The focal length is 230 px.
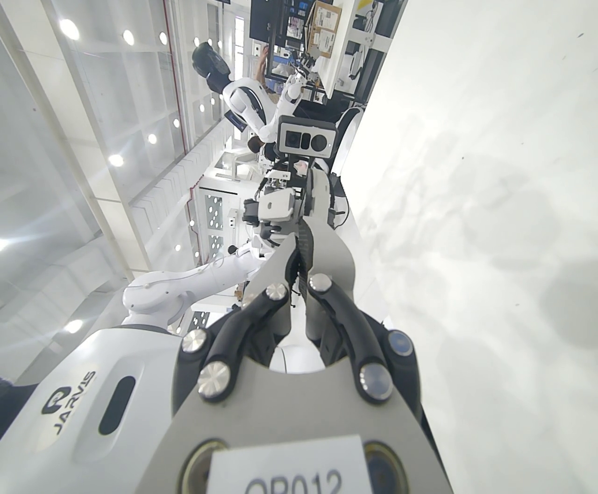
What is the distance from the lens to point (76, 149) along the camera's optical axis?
305.5cm

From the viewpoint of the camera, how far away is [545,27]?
0.157 m

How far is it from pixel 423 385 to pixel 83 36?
5150 millimetres

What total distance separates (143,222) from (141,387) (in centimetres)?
513.3

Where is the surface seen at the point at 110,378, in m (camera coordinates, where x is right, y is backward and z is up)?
(-0.309, -0.324, -0.226)

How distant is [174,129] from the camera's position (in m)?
4.909

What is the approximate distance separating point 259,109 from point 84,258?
419.2 centimetres

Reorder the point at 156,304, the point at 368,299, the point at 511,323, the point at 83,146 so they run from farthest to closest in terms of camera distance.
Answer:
the point at 83,146
the point at 368,299
the point at 156,304
the point at 511,323

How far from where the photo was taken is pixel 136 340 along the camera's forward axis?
1.282 ft

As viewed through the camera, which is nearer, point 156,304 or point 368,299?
point 156,304

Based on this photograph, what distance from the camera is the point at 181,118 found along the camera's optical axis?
16.209ft

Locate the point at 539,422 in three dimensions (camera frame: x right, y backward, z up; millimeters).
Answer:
(146, -129, -116)

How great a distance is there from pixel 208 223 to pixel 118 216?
2.181m

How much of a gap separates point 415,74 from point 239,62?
19.520ft

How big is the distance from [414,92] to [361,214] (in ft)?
0.670

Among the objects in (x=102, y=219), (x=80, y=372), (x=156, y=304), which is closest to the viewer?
(x=80, y=372)

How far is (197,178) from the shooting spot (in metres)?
5.502

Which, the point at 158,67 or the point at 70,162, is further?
the point at 158,67

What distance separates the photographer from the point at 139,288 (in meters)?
0.488

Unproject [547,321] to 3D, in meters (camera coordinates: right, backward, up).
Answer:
(0.156, -0.134, -0.055)

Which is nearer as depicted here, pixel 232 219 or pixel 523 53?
pixel 523 53

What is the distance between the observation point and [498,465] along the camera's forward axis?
14.4cm

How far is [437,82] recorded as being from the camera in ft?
0.868
